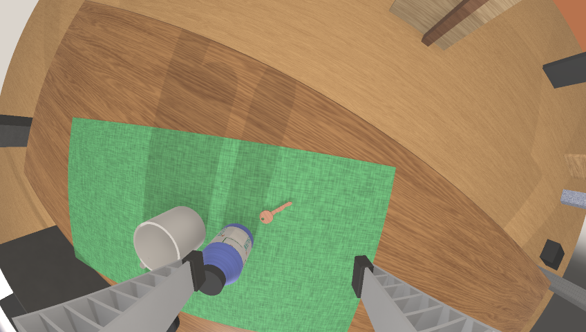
please estimate depth for the mug seen at (161, 245)
Give it in meters.
Answer: The mug seen at (161, 245) is at a depth of 0.269 m.
What is the depth value of the point at (69, 265) (meters)?
Answer: In this image, the depth of the point at (69, 265) is roughly 0.429 m.
Estimate depth: the bottle seen at (226, 257). Give it in meters.
Answer: In camera coordinates, the bottle seen at (226, 257) has a depth of 0.209 m.
